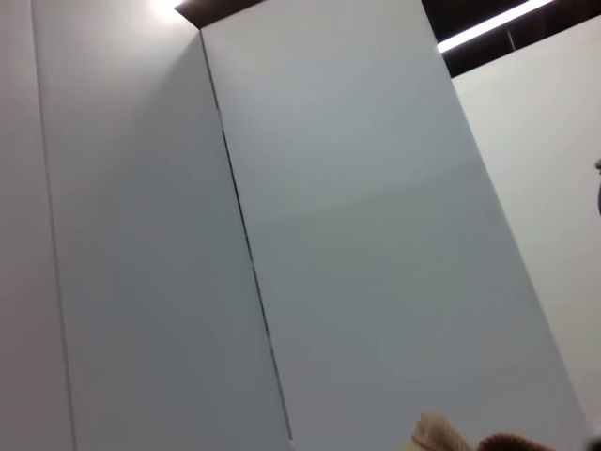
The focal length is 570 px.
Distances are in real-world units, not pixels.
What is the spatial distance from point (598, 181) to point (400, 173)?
1.579 m

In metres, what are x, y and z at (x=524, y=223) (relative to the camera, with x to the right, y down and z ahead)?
(0.881, -0.019, 2.206)

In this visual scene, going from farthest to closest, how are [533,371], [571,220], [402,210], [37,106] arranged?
1. [571,220]
2. [402,210]
3. [533,371]
4. [37,106]

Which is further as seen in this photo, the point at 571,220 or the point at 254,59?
the point at 571,220

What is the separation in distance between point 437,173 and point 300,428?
44.6 cm

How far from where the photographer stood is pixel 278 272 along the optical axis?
3.101ft

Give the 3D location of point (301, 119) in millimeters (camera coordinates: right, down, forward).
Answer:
(13, -188, 993)

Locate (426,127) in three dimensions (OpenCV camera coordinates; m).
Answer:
(0.212, -0.161, 0.917)

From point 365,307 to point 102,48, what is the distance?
531 mm

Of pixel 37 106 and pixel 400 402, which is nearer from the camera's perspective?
pixel 37 106

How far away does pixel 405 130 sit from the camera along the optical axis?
92.8 cm

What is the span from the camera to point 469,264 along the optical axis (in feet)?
2.783

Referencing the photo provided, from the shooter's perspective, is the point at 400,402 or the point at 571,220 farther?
the point at 571,220

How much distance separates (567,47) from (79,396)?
2370mm

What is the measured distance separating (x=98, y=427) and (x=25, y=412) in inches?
3.28

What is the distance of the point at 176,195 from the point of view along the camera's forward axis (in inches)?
32.41

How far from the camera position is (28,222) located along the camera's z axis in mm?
565

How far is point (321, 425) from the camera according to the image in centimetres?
86.4

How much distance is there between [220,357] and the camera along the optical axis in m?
0.782

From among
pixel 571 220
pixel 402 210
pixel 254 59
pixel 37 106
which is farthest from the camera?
pixel 571 220

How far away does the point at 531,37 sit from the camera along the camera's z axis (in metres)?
2.951

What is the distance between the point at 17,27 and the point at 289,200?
1.563 ft

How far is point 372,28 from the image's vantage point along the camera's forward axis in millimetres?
987
